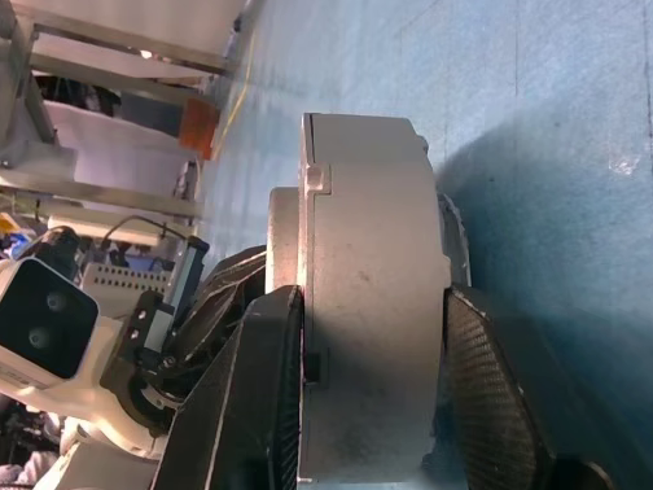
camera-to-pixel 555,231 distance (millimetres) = 111
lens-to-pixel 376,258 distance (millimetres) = 96
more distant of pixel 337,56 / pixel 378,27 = pixel 337,56
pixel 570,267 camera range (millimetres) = 106
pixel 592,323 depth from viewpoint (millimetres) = 100
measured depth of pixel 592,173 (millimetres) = 105
